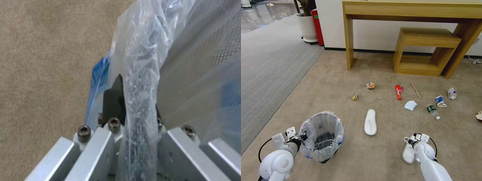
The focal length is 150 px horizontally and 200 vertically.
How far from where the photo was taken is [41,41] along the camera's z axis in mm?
383

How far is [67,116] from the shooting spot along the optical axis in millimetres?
350

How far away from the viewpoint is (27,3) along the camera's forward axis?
1.317 feet

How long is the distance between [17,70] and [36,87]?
2.29 inches

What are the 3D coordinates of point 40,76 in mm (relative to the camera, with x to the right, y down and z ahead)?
(-197, -26, 358)

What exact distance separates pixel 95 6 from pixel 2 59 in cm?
27.5

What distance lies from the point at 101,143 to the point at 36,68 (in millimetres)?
348

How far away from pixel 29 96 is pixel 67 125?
10.4 centimetres

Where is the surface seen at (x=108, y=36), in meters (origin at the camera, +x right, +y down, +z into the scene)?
(-0.036, -0.119, 0.441)

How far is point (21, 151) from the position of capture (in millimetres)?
306

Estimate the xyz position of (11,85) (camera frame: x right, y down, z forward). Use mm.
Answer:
(-256, -9, 334)

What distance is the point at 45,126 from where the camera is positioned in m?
0.33

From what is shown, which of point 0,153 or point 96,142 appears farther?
point 0,153

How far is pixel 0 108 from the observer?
12.44 inches

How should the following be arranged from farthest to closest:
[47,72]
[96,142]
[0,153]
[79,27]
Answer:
[79,27] > [47,72] > [0,153] > [96,142]

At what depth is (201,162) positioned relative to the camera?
0.235 ft

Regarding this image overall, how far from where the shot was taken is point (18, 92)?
13.17 inches

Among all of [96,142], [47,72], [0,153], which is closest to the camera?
[96,142]

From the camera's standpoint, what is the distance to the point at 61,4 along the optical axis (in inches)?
16.89

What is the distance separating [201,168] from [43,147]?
1.085 feet

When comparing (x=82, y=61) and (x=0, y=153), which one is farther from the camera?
(x=82, y=61)

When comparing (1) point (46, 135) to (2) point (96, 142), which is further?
(1) point (46, 135)

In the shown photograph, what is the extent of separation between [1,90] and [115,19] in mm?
338
